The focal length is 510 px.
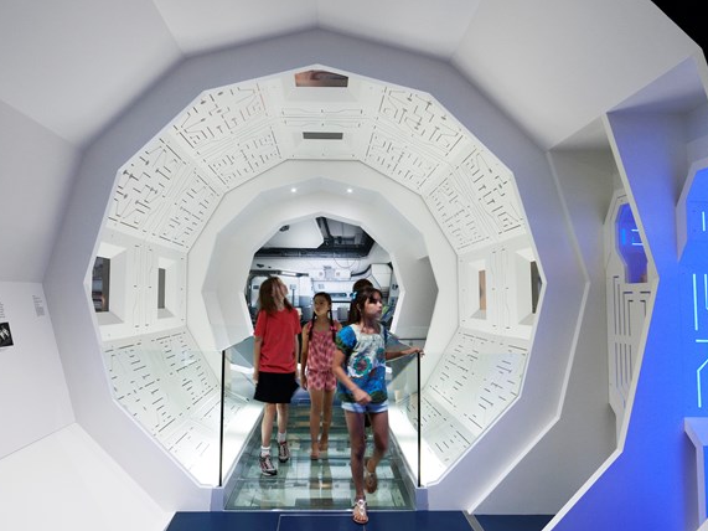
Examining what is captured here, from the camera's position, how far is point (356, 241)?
50.7ft

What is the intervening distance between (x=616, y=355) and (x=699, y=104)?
174 centimetres

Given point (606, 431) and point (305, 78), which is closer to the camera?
point (606, 431)

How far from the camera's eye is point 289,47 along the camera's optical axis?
388 cm

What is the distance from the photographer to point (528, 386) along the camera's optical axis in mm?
3932

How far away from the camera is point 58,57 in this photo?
110 inches

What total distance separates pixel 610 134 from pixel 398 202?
13.7 ft

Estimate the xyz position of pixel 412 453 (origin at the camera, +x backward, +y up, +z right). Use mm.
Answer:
(-4383, -1645, 504)

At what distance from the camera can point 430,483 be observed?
4.00 meters

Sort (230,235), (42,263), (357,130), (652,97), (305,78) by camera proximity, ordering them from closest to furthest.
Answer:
(652,97)
(42,263)
(305,78)
(357,130)
(230,235)

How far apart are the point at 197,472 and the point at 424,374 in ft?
6.80

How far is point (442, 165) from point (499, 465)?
3.18 meters

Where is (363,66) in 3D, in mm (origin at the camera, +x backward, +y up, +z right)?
(-3907, 1456, 69)

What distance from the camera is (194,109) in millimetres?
4570

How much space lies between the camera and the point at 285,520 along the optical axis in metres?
3.75

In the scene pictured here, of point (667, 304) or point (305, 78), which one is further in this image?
point (305, 78)

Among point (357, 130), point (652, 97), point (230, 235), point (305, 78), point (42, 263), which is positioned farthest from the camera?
point (230, 235)

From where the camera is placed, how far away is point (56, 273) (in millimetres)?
3716

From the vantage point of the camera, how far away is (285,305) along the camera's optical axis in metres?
4.81

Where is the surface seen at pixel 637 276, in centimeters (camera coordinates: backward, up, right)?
(-367, -8, 201)

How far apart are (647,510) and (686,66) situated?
8.33ft

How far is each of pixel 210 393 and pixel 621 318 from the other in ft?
11.0

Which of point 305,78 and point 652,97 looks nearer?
point 652,97
